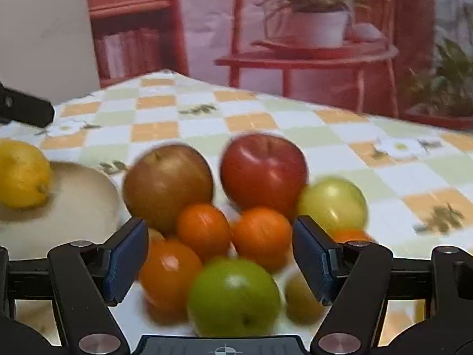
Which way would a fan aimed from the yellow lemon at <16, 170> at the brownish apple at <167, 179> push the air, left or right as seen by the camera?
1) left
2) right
2
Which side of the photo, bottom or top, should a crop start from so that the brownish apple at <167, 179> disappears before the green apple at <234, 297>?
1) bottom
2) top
2
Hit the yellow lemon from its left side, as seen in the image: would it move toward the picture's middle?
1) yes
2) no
1
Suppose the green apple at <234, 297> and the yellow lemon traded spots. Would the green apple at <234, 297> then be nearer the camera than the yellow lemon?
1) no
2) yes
1
